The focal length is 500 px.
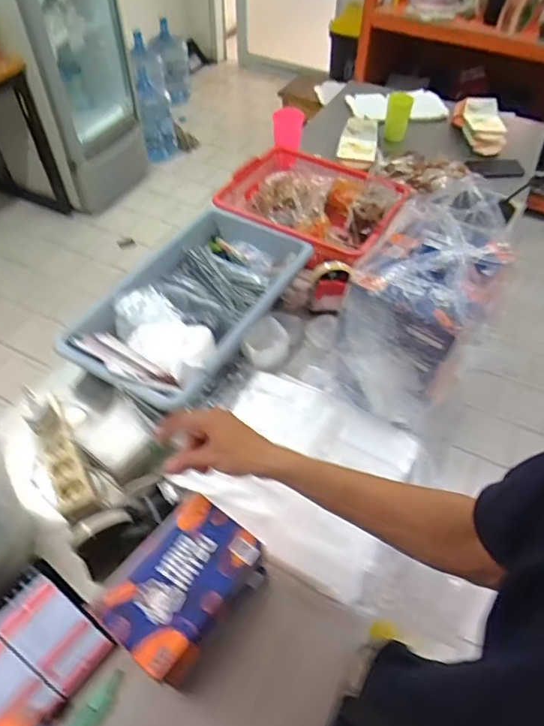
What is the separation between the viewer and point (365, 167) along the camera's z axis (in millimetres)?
1491

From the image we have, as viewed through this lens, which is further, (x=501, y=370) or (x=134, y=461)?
(x=501, y=370)

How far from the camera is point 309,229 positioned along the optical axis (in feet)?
3.904

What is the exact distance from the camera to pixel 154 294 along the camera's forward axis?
37.26 inches

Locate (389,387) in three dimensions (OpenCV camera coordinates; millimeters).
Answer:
(194, 41, 823)

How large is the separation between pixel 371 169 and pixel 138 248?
5.289 feet

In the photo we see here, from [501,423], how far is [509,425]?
0.096 ft

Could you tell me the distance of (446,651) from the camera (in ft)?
2.399

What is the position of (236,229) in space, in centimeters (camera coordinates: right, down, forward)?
(-8.2, -31.1, 116.3)

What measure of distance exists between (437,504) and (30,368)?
1993mm

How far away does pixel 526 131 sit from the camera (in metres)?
1.693

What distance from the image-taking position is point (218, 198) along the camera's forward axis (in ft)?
3.881

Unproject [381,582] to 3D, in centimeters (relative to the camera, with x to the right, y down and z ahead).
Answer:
(15.6, 31.2, 71.1)

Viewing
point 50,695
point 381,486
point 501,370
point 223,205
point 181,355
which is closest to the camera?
point 381,486

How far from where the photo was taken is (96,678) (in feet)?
2.122

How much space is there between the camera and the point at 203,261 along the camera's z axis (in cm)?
109.7

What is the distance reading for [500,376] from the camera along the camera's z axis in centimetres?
197.0

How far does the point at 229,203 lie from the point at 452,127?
3.291 ft

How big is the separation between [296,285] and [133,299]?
1.270ft

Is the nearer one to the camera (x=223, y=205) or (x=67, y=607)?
(x=67, y=607)

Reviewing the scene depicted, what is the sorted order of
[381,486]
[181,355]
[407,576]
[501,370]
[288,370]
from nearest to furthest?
[381,486], [407,576], [181,355], [288,370], [501,370]

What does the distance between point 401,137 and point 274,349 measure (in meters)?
1.199
